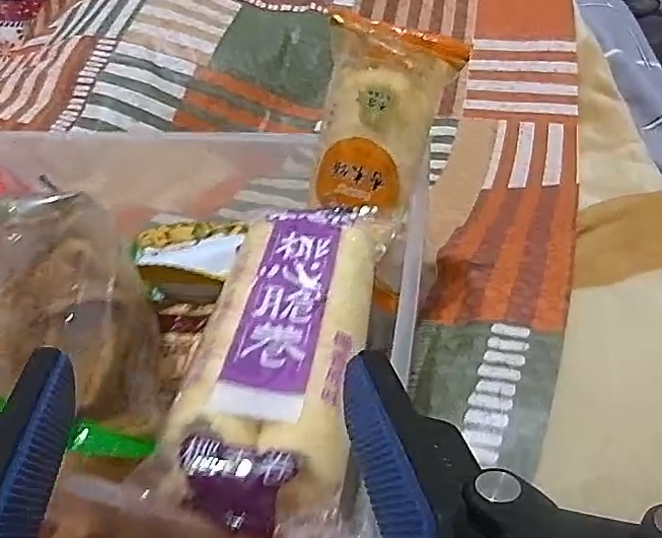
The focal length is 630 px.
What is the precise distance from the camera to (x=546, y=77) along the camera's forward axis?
1.659 ft

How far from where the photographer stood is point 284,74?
1.781 ft

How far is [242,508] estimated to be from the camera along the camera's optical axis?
0.14 m

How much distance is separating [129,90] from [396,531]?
0.49 m

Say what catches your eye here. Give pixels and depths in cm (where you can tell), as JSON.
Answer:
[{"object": "purple-labelled roll pack", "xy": [285, 343], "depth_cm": 16.2}, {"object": "clear plastic bin", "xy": [386, 343]}, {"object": "orange-topped pack", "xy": [371, 140], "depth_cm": 21.4}, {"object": "striped orange patchwork blanket", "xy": [518, 110], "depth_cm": 49.6}]

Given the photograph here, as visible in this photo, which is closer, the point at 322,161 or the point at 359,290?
the point at 359,290

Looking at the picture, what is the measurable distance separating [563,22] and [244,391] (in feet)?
1.69

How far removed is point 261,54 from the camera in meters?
0.54

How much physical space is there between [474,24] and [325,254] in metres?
0.45

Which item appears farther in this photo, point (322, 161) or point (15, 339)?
point (322, 161)

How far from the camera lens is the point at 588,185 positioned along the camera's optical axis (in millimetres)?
405

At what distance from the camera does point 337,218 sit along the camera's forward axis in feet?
0.67

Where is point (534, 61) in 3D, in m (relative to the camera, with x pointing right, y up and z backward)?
(0.187, 0.177, -0.516)

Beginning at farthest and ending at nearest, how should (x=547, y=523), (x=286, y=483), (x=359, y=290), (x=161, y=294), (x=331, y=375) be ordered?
1. (x=161, y=294)
2. (x=359, y=290)
3. (x=331, y=375)
4. (x=286, y=483)
5. (x=547, y=523)

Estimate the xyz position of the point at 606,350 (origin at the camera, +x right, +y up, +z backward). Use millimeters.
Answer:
(112, -34, -233)

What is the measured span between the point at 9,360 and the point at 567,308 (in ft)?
0.70

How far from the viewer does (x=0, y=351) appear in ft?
0.53

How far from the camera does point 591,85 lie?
1.620 ft
